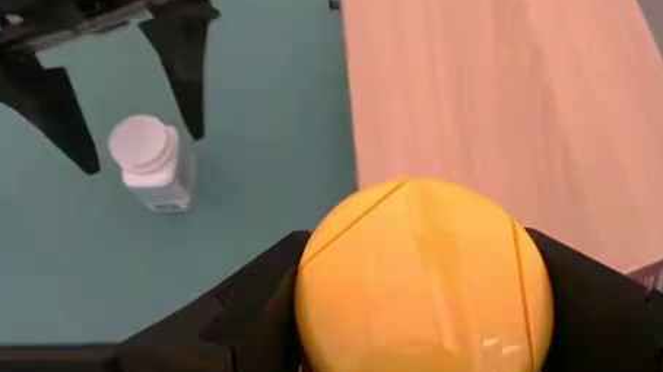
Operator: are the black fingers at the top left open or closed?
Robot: they're open, with a clear gap between them.
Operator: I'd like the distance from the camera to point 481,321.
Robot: 0.077 m
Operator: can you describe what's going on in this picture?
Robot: a close-up view from a gripper shows a big, shiny orange rounded object filling the bottom of the frame, with dark parts on either side of it. behind it there's a small white capped bottle on a greenish surface, with black finger-like parts around it. a light pinkish wood-look panel takes up the upper right.
